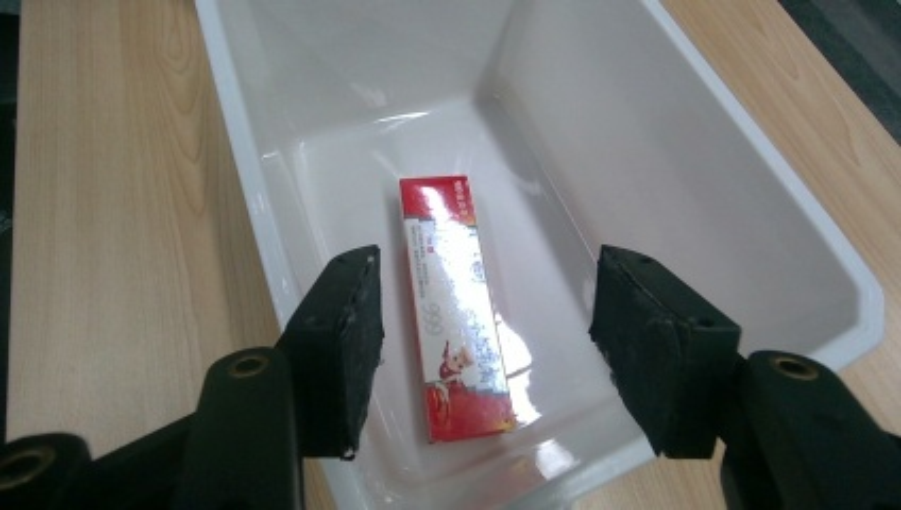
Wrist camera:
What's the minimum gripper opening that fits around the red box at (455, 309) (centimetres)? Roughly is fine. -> 4cm
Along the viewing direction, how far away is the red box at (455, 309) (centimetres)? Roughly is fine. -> 24cm
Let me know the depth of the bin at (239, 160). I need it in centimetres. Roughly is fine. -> 15cm
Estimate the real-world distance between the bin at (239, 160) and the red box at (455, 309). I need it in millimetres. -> 131mm
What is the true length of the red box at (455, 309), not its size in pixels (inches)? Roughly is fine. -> 6in
